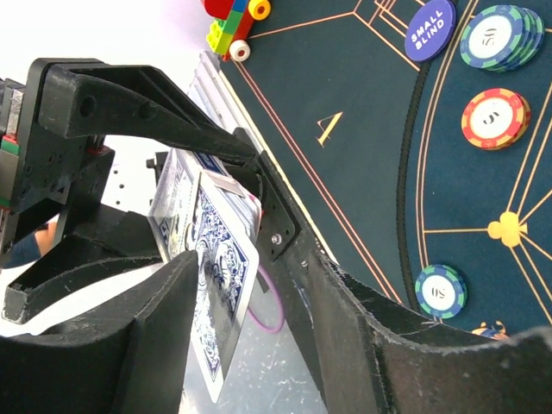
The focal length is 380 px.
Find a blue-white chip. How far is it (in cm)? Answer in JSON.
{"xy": [441, 291], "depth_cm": 29.1}
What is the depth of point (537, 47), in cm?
23.9
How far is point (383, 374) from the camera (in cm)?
6.2
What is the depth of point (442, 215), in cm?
30.0
